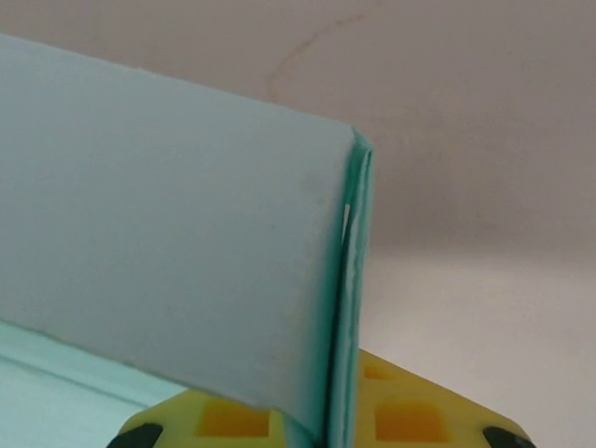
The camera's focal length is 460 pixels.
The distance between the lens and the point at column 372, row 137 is 144 mm.
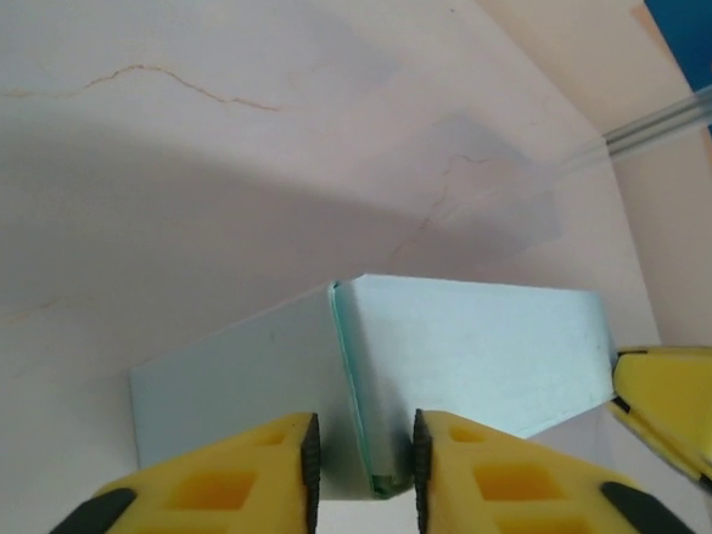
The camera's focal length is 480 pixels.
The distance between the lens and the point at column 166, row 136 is 191 mm.
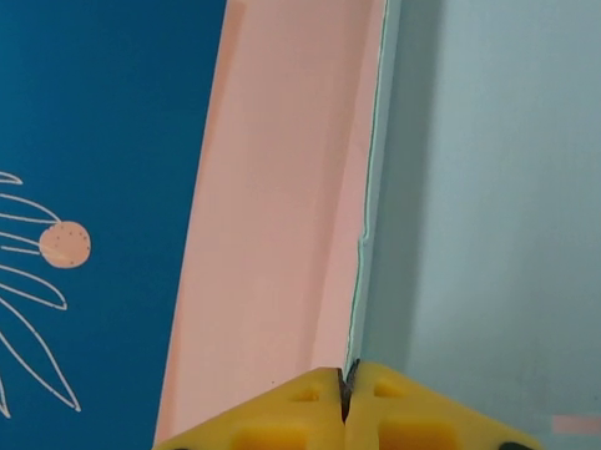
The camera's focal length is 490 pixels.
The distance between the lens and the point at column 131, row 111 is 401 mm.
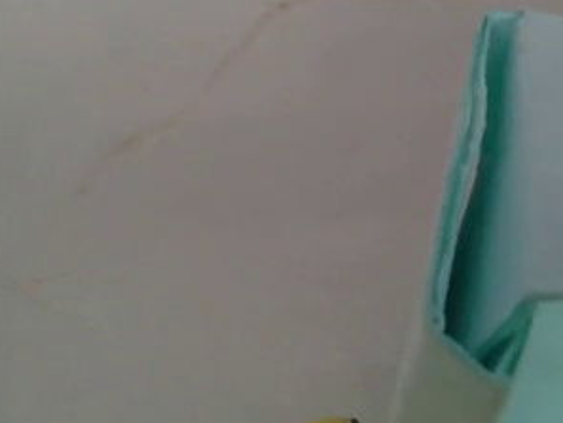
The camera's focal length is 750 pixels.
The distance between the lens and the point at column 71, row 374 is 168 mm.
